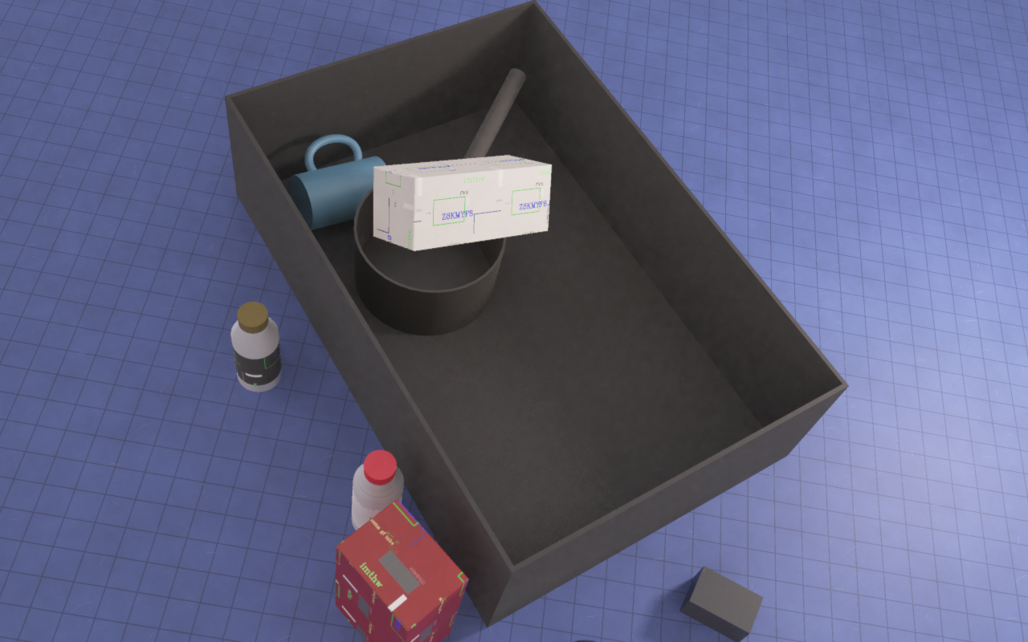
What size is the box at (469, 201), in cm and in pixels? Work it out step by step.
Actual size ≈ 19.3 cm
Endpoints: (374, 210), (550, 195)
Apparent size = √((550 − 374)² + (210 − 195)²) = 177 px
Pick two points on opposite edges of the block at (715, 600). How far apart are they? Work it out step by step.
Actual size ≈ 7.1 cm
Endpoints: (689, 587), (753, 621)
Apparent size = √((753 − 689)² + (621 − 587)²) = 72 px
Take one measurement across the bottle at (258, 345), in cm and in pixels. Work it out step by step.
Actual size ≈ 4.6 cm
Endpoints: (233, 348), (278, 344)
Apparent size = √((278 − 233)² + (348 − 344)²) = 45 px
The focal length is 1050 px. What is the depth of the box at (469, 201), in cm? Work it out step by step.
Depth = focal length × actual size / apparent size = 1050 × 19.3 / 177 = 114.5 cm
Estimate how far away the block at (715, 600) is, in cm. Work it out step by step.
Depth = focal length × actual size / apparent size = 1050 × 7.1 / 72 = 103.5 cm
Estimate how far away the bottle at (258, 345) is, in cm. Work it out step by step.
Depth = focal length × actual size / apparent size = 1050 × 4.6 / 45 = 107.3 cm
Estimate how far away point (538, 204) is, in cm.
112.0
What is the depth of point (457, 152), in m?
1.351
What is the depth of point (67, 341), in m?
1.134
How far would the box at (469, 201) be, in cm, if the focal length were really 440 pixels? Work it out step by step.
Depth = focal length × actual size / apparent size = 440 × 19.3 / 177 = 48.0 cm
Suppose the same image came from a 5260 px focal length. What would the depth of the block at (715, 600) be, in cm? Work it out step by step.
Depth = focal length × actual size / apparent size = 5260 × 7.1 / 72 = 518.7 cm
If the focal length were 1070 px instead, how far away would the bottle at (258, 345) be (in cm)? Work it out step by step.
Depth = focal length × actual size / apparent size = 1070 × 4.6 / 45 = 109.4 cm
